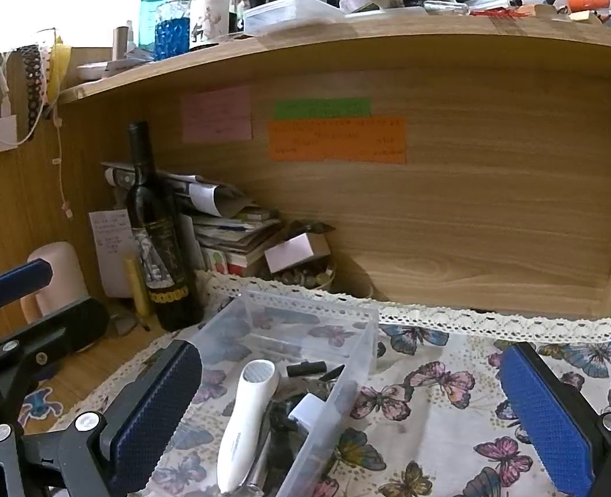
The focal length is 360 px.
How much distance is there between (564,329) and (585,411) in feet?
1.302

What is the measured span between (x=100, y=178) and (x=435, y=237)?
535mm

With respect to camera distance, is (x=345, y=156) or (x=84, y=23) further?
(x=84, y=23)

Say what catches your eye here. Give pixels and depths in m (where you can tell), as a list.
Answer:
- dark wine bottle (158,233): 0.440 m
- clear bin (359,326)
- butterfly cloth (475,443): 0.263 m
- long white gadget (247,428): 0.280 m
- shelf (388,36): 0.225 m

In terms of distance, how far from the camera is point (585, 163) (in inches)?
13.75

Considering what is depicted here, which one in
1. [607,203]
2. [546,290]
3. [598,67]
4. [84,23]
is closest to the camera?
[598,67]

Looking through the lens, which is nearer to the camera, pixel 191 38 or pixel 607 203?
pixel 191 38

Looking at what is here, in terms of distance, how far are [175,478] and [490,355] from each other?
35.5cm

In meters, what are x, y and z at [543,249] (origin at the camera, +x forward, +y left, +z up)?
(0.415, -0.324, -0.002)

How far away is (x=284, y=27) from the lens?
0.240 m

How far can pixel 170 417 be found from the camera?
0.279ft

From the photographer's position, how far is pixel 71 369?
16.10 inches

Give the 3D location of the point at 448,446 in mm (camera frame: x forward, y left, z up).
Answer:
(267, -122, -178)

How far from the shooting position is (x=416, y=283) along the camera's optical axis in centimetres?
51.5

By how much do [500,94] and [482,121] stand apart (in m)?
0.045

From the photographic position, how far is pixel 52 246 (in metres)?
0.418

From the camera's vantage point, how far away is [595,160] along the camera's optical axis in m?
0.341

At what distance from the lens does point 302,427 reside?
280 millimetres
